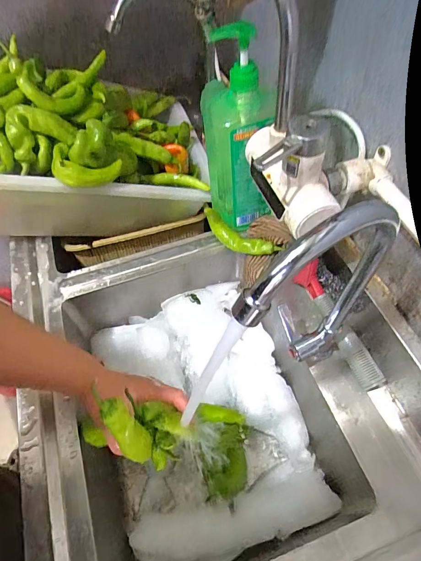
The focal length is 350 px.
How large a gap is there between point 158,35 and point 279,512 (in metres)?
0.828

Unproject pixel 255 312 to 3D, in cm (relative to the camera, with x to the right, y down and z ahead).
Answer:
(3.1, 2.2, 24.4)

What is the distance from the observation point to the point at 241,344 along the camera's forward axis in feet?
2.045

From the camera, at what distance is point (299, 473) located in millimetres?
531

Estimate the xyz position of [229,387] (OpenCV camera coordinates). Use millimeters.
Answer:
(32, 179, 588)

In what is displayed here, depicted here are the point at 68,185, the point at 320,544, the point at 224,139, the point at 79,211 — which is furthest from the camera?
the point at 79,211

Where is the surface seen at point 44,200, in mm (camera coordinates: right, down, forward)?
(-250, -121, 532)

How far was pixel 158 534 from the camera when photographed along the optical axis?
0.484 meters

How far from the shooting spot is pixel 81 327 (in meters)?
0.585

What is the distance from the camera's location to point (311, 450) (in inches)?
22.16

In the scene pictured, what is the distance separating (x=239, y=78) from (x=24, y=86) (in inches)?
13.14

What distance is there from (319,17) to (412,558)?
0.604 metres

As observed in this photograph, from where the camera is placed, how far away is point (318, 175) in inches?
14.78

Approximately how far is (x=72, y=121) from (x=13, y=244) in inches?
9.10

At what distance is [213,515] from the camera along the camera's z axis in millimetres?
496

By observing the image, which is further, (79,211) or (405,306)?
(79,211)

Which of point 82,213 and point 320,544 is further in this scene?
point 82,213

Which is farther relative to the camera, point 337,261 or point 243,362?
point 243,362

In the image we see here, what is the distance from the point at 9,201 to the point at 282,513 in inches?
23.54

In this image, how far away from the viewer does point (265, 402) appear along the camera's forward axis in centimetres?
58.7

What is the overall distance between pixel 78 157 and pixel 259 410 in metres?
0.480

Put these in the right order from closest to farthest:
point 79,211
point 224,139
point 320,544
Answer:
point 320,544 < point 224,139 < point 79,211

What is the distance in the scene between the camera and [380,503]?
15.47 inches
